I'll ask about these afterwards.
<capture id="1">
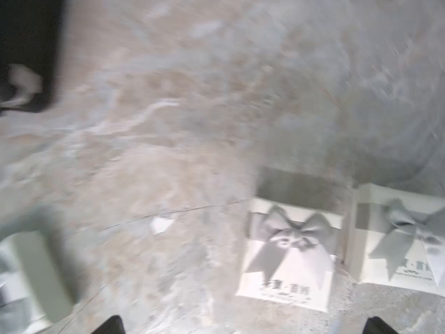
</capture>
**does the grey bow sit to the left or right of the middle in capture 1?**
Right.

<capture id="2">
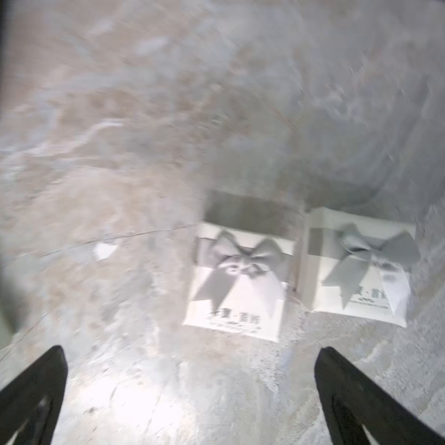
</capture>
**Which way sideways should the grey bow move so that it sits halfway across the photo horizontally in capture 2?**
Left.

